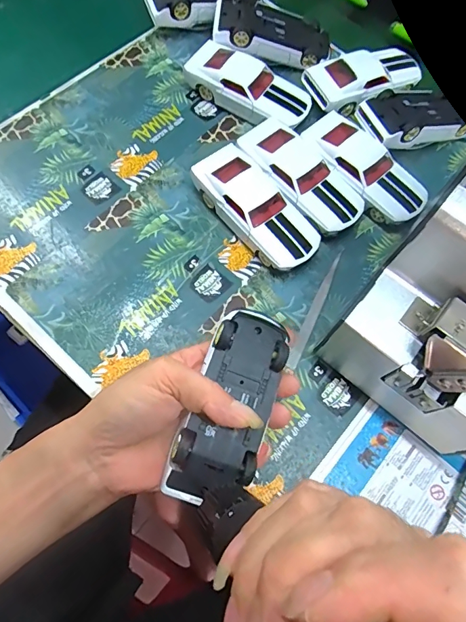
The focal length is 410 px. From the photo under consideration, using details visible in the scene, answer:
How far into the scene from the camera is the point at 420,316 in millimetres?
270

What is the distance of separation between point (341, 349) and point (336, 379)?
2.5 centimetres

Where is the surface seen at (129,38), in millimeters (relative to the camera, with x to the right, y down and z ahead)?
(-113, -297, 453)

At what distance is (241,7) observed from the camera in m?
0.427

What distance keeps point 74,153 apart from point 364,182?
0.903 ft

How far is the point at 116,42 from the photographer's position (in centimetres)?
44.9

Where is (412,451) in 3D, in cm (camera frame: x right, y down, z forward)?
(13.8, 10.8, 31.9)

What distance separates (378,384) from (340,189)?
0.176 meters

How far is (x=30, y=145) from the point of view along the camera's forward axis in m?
0.400

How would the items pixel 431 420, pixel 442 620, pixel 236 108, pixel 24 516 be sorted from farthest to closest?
pixel 236 108
pixel 431 420
pixel 24 516
pixel 442 620

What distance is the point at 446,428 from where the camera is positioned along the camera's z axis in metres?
0.301

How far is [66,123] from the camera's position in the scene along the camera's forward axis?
1.348 ft

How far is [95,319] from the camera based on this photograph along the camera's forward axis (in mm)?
341

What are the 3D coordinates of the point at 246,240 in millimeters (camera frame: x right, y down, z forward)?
(12, -64, 377)

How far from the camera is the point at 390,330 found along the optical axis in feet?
0.880

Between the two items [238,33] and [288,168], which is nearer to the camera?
[288,168]

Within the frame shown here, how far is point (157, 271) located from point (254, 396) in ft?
0.487

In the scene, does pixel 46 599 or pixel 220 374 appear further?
pixel 46 599

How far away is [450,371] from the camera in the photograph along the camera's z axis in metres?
0.253

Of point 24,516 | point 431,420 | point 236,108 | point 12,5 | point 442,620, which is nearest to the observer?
point 442,620

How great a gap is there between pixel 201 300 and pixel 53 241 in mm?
141

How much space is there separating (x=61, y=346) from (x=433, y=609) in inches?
11.82

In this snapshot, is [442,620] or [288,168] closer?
[442,620]
